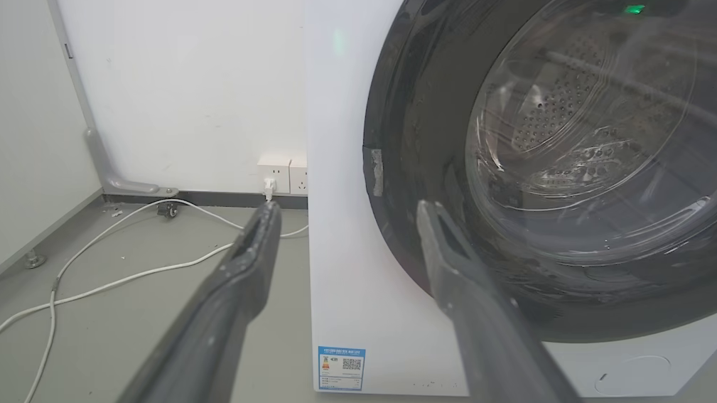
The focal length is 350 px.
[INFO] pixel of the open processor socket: Not found
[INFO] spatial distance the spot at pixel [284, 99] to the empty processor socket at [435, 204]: Not visible
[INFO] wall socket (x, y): [282, 175]
